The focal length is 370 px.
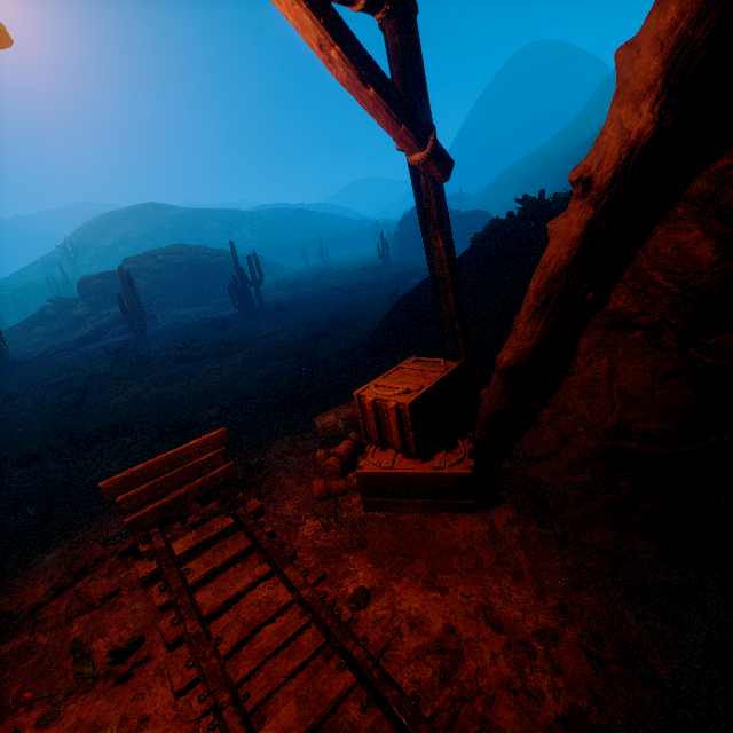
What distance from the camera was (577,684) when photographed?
2.07 m

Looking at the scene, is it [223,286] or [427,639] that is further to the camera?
[223,286]

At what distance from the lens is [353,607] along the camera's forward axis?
8.88ft

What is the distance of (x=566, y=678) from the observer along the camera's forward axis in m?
2.10

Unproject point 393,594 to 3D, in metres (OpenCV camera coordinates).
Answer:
(0.20, 1.70, 2.73)

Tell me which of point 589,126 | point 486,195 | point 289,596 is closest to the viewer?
point 289,596

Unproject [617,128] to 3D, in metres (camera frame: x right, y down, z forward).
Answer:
(1.42, -1.34, 2.07)

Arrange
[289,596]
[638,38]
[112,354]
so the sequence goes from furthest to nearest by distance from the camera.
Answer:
[112,354]
[289,596]
[638,38]

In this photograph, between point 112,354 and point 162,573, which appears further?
point 112,354

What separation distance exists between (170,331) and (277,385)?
1378cm

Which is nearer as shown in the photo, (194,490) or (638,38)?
(638,38)

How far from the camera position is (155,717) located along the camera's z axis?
2.25 metres

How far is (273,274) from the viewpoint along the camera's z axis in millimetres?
46000

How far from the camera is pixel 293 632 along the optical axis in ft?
8.39

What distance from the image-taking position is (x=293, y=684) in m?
2.30

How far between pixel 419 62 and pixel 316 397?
18.8ft

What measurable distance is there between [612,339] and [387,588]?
2.50 meters

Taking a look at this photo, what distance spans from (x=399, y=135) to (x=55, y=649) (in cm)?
490

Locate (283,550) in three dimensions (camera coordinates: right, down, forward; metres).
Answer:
(-0.74, 1.63, 3.25)

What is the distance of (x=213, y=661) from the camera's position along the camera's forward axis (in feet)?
7.77

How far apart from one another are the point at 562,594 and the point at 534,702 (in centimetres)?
73

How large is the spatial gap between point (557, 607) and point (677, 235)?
8.21ft

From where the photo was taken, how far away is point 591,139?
45.5 m
